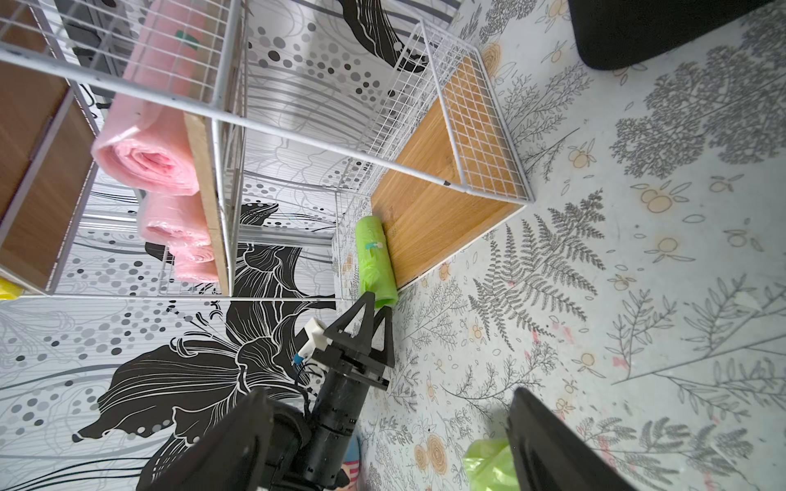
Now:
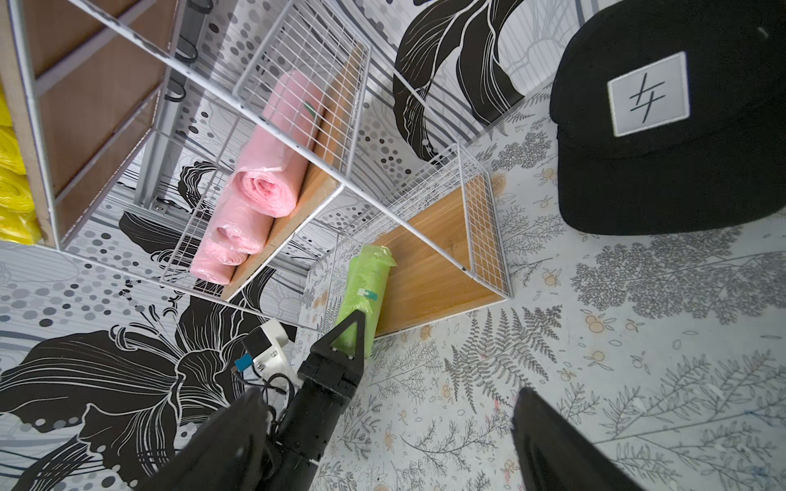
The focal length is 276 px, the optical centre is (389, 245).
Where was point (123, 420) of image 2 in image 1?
[206, 413]
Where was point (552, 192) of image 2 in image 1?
[565, 34]
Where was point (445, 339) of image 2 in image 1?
[465, 274]
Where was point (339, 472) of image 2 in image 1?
[396, 426]
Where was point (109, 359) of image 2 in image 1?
[178, 368]
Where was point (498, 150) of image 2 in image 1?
[484, 12]
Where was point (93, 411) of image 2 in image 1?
[180, 411]
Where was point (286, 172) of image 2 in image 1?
[154, 132]
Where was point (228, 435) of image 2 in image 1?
on the gripper
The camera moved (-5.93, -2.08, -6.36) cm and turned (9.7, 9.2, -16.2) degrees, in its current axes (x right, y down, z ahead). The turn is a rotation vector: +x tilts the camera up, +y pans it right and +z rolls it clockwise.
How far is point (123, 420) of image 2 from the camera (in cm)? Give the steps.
In image 1: (206, 413)
Lens distortion: small, but non-square pixels can throw off triangulation
Estimated depth ≈ 50.8 cm
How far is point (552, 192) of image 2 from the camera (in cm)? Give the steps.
In image 1: (565, 34)
Lens distortion: small, but non-square pixels can throw off triangulation
Estimated depth ≈ 34.1 cm
